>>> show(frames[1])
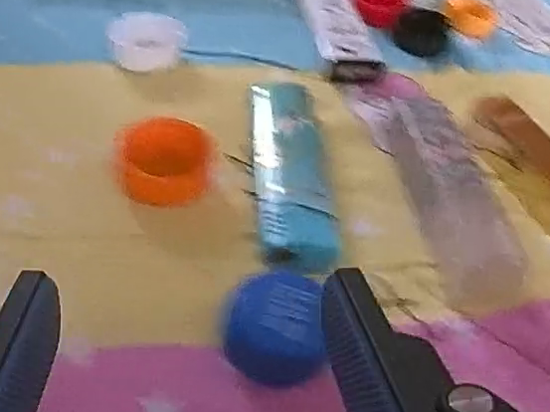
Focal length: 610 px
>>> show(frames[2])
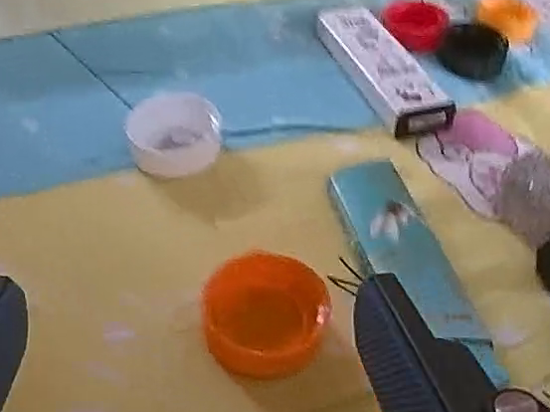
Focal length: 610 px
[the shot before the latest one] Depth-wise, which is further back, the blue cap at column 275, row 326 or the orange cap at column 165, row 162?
the orange cap
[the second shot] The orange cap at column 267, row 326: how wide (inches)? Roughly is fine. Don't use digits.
one inch
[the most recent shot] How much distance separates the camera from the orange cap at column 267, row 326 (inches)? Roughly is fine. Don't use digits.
six inches
